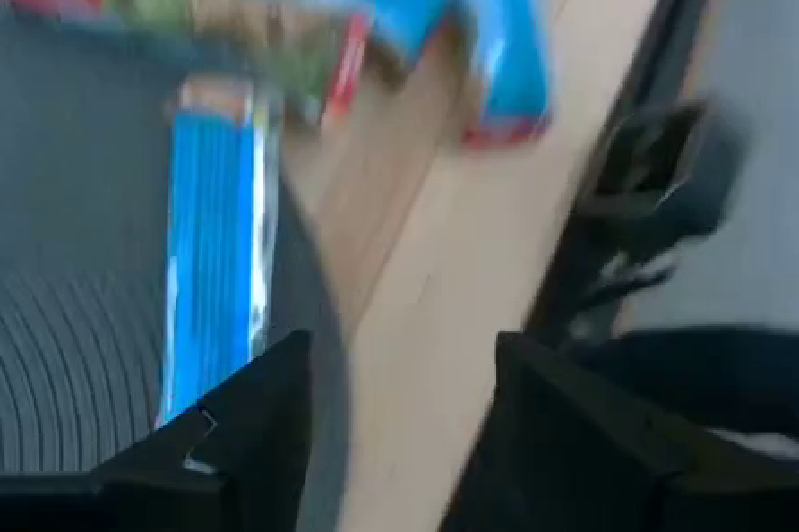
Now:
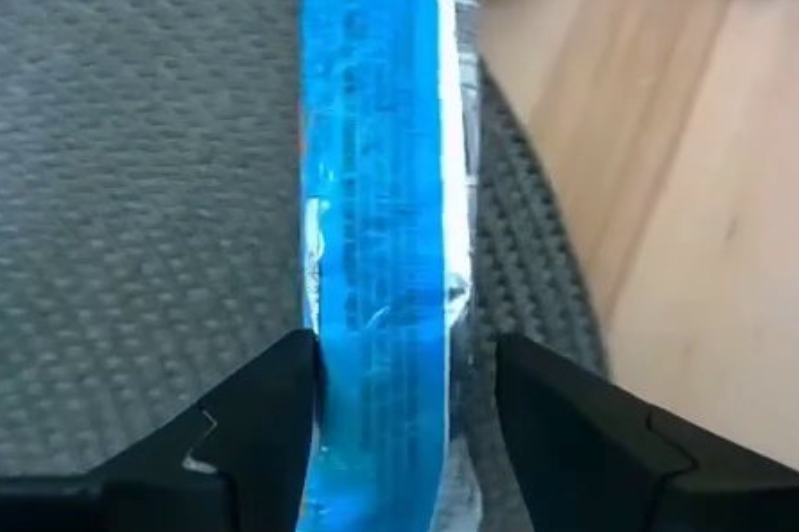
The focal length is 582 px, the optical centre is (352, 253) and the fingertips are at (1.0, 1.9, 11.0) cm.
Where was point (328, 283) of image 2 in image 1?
[181, 312]
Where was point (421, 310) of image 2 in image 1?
[236, 326]
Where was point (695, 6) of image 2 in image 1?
[412, 163]
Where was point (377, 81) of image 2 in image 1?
[213, 198]
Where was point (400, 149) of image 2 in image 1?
[227, 233]
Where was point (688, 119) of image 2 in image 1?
[405, 224]
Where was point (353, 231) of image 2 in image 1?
[197, 282]
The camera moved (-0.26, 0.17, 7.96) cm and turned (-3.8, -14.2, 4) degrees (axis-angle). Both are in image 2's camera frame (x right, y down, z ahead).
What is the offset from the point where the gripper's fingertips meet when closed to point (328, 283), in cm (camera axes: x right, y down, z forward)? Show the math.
Match in image 1: (181, 312)
Lens distortion: small
With the camera's turn undone = (181, 312) rotated by (3.8, 14.2, -4) degrees = (333, 278)
Disparity in x = 333 − 328 = 5 px, too small to triangulate
Depth by eye ≈ 10.1 cm
Right of the camera = (x − centre x) × depth ÷ focal length = (328 − 352) × 10.1 ÷ 582 = -0.4 cm
Down from the camera = (y − centre y) × depth ÷ focal length = (283 − 253) × 10.1 ÷ 582 = 0.5 cm
Offset = (right, down, depth) − fingertips = (-0.4, 0.5, 10.1) − (1.0, 1.9, 11.0) = (-1.4, -1.4, -0.9) cm
Would closing now pinch that exact spot? maybe
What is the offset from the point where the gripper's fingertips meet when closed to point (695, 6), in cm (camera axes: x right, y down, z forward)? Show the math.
Match in image 1: (412, 163)
Lens distortion: small
With the camera's turn undone = (412, 163) rotated by (3.8, 14.2, -4) degrees = (558, 107)
Disparity in x = 558 − 695 = -137 px
Pixels from centre = 558 − 352 = 206 px
Depth = (focal length × move right − pixels from centre × move ahead) ÷ disparity = (582 × (-0.26) − 206 × 7.96) ÷ (-137) = (-151.32 − 1639.76) ÷ (-137) = -1791.08 ÷ (-137) = 13.1 cm
Right of the camera = (x − centre x) × depth ÷ focal length = (695 − 352) × 13.1 ÷ 582 = 7.7 cm
Down from the camera = (y − centre y) × depth ÷ focal length = (6 − 253) × 13.1 ÷ 582 = -5.6 cm
Offset = (right, down, depth) − fingertips = (7.7, -5.6, 13.1) − (1.0, 1.9, 11.0) = (6.7, -7.5, 2.1) cm
Would closing now pinch that exact spot? no
